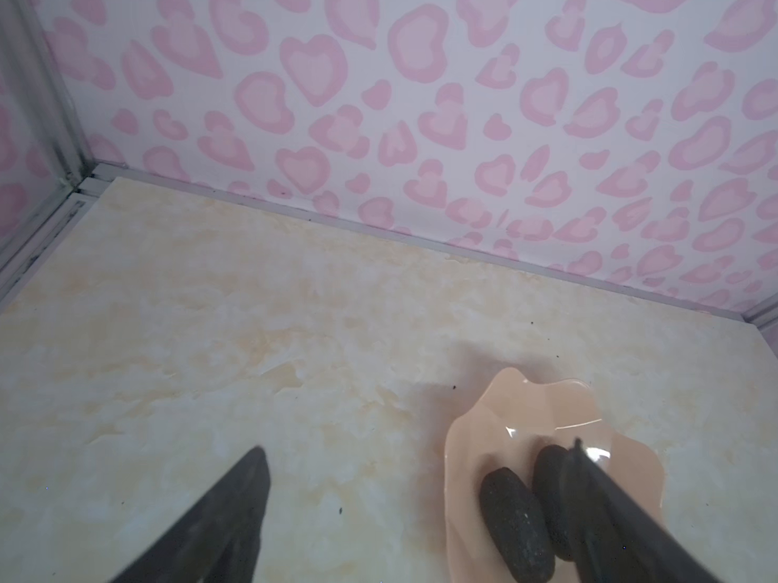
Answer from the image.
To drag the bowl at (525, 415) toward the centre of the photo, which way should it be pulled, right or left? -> left
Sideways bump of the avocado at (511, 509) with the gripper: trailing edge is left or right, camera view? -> left
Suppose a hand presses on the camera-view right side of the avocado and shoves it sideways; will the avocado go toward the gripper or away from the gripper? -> toward the gripper
